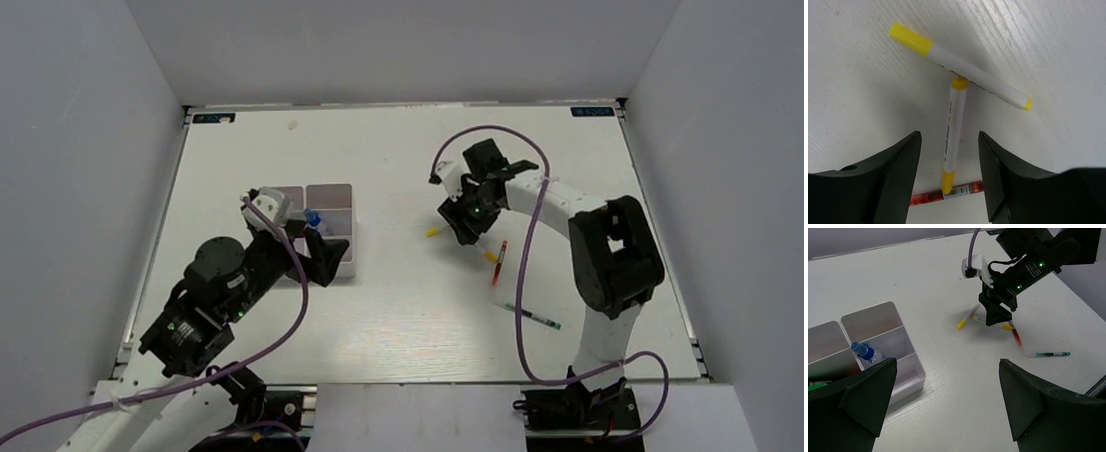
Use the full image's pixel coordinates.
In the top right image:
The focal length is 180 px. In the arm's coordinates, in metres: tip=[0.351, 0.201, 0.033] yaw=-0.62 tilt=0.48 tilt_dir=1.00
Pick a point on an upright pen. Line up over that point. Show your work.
Upright pen: pixel (953, 133)
Spot straight below the gripper: (950, 125)
Offset right in the picture ≈ 0.001 m
Offset up in the picture ≈ -0.009 m
Picture right, in the arm's axes = (cos(yaw), sin(yaw)) = (cos(-0.62), sin(-0.62)) = (0.814, -0.581)
Picture up, in the arm's axes = (-sin(yaw), cos(yaw)) = (0.581, 0.814)
Move = offset right * picture right + offset up * picture up = 0.001 * (0.814, -0.581) + (-0.009) * (0.581, 0.814) = (-0.004, -0.008) m
New position = tip + move = (0.351, 0.201) + (-0.004, -0.008) = (0.347, 0.193) m
Length of the move = sqrt((-0.004)^2 + (-0.008)^2) = 0.009 m
Lined up before moving (within 0.02 m)? 0.009 < 0.02, so yes
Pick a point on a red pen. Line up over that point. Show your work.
Red pen: pixel (943, 193)
Spot straight below the gripper: (950, 125)
Offset right in the picture ≈ -0.008 m
Offset up in the picture ≈ -0.083 m
Picture right, in the arm's axes = (cos(yaw), sin(yaw)) = (cos(-0.62), sin(-0.62)) = (0.814, -0.581)
Picture up, in the arm's axes = (-sin(yaw), cos(yaw)) = (0.581, 0.814)
Move = offset right * picture right + offset up * picture up = -0.008 * (0.814, -0.581) + (-0.083) * (0.581, 0.814) = (-0.055, -0.063) m
New position = tip + move = (0.351, 0.201) + (-0.055, -0.063) = (0.296, 0.138) m
Length of the move = sqrt((-0.055)^2 + (-0.063)^2) = 0.084 m
Lined up before moving (within 0.02 m)? 0.084 >= 0.02, so no
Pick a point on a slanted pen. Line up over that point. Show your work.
Slanted pen: pixel (958, 70)
Spot straight below the gripper: (950, 125)
Offset right in the picture ≈ 0.006 m
Offset up in the picture ≈ 0.050 m
Picture right, in the arm's axes = (cos(yaw), sin(yaw)) = (cos(-0.62), sin(-0.62)) = (0.814, -0.581)
Picture up, in the arm's axes = (-sin(yaw), cos(yaw)) = (0.581, 0.814)
Move = offset right * picture right + offset up * picture up = 0.006 * (0.814, -0.581) + 0.050 * (0.581, 0.814) = (0.034, 0.037) m
New position = tip + move = (0.351, 0.201) + (0.034, 0.037) = (0.385, 0.238) m
Length of the move = sqrt(0.034^2 + 0.037^2) = 0.050 m
Lined up before moving (within 0.02 m)? 0.050 >= 0.02, so no
